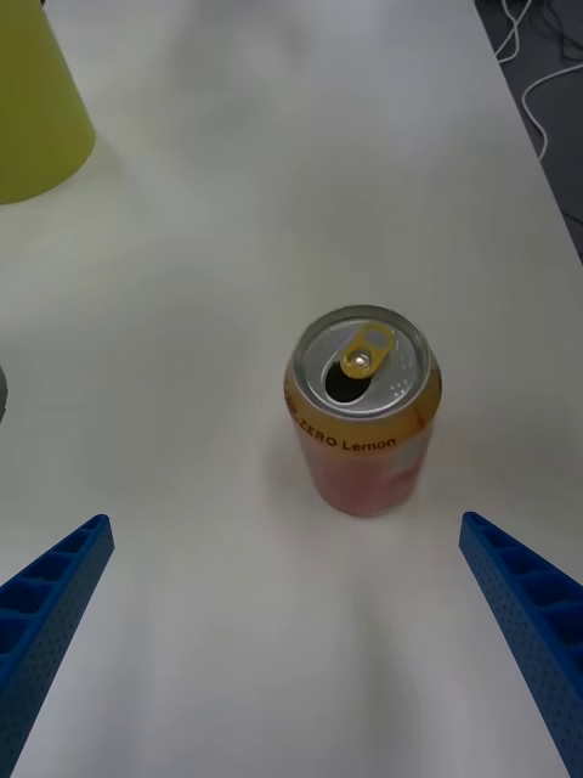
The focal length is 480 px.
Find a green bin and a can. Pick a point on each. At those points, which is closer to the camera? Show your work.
Green bin: at (34, 103), depth ≈ 44.2 cm
Can: at (362, 412), depth ≈ 18.0 cm
Comparison: 18.0 < 44.2
Closer to the camera: can
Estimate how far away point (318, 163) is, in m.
0.450
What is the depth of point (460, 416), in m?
0.302
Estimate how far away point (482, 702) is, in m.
0.228
